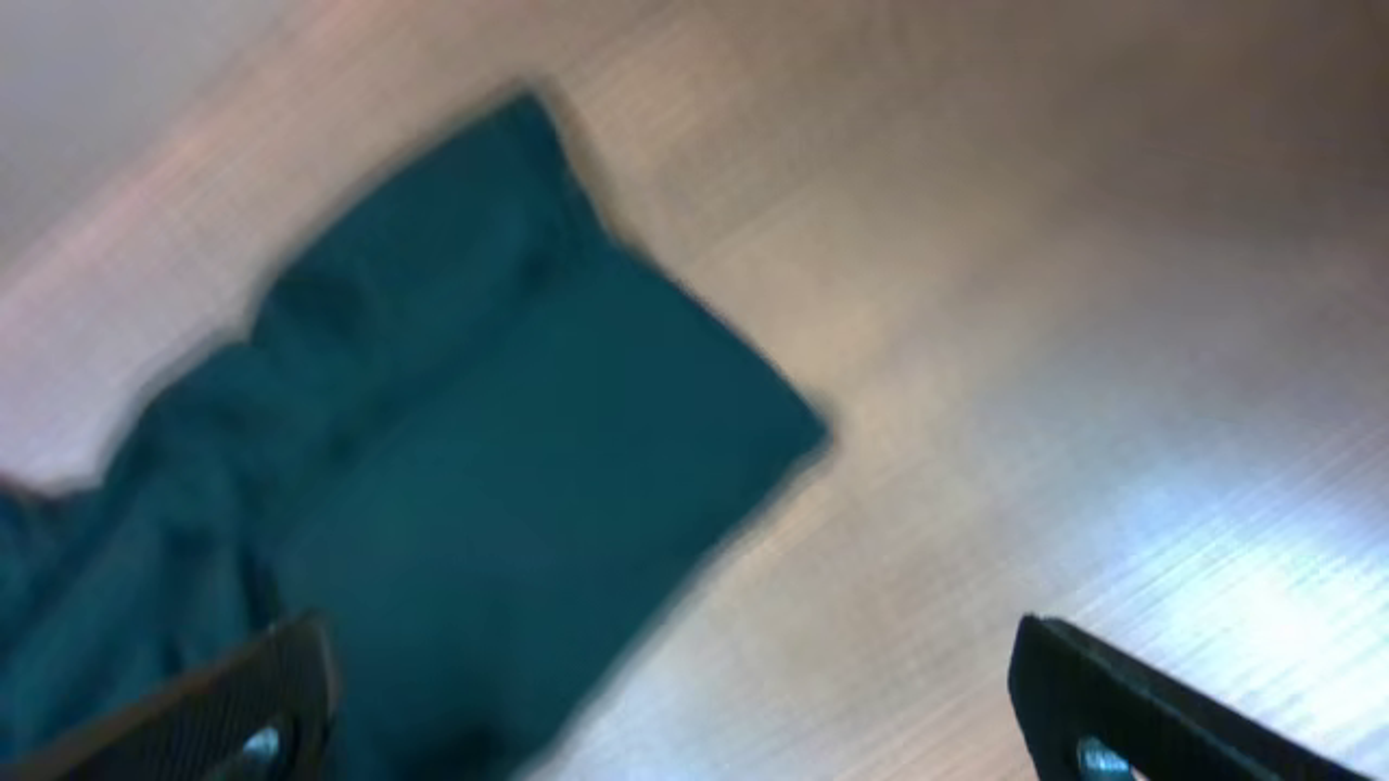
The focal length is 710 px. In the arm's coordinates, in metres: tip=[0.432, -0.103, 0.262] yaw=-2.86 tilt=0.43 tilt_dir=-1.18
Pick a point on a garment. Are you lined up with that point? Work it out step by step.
Garment: at (456, 465)
Spot straight below the gripper: (718, 455)
Error right in the picture ≈ -0.141 m
Error up in the picture ≈ -0.007 m
Picture right, in the arm's axes = (cos(yaw), sin(yaw)) = (cos(-2.86), sin(-2.86)) = (-0.961, -0.278)
Picture up, in the arm's axes = (-sin(yaw), cos(yaw)) = (0.278, -0.961)
Move = error right · picture right + error up · picture up = -0.141 · (-0.961, -0.278) + (-0.007) · (0.278, -0.961) = (0.134, 0.046) m
New position = tip + move = (0.432, -0.103) + (0.134, 0.046) = (0.566, -0.057) m
Distance to move = √(0.134² + 0.046²) = 0.142 m
Lined up (within 0.02 m)? 0.142 ≥ 0.02, so no
